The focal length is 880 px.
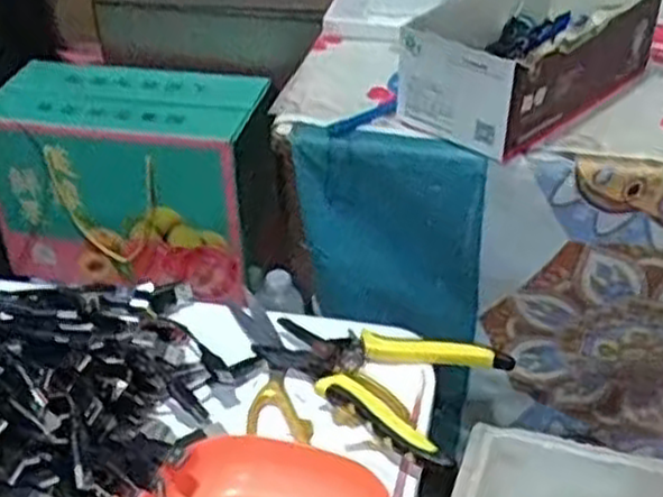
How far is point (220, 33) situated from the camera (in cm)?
101.9

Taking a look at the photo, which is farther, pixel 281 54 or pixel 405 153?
pixel 281 54

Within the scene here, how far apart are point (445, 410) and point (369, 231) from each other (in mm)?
280

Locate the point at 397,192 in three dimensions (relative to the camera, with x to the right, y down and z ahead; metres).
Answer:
(0.062, -0.052, 0.818)

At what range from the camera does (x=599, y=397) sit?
95.4 cm

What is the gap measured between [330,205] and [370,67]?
15.9 centimetres

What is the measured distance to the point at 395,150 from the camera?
2.566ft

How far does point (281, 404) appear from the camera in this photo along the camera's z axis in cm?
56.2

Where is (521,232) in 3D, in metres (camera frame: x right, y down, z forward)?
(0.175, -0.014, 0.813)

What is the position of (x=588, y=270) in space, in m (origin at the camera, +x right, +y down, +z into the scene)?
(0.240, 0.021, 0.827)

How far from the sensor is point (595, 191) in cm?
76.5

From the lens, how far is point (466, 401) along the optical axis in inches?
39.78

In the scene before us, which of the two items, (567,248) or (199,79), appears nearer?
(567,248)

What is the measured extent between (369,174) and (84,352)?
0.371 meters

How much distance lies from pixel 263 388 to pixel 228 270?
48.5 cm

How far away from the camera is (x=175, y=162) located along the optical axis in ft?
3.143

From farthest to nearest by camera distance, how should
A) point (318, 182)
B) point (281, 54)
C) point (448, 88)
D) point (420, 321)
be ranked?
point (281, 54) > point (420, 321) > point (318, 182) > point (448, 88)

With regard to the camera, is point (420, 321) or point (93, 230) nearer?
point (420, 321)

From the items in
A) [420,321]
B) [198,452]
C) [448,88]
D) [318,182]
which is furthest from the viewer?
[420,321]

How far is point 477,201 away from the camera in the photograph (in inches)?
31.37

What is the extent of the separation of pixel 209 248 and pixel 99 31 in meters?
0.317

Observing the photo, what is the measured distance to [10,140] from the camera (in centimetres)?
99.1

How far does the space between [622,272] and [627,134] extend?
12.7 centimetres
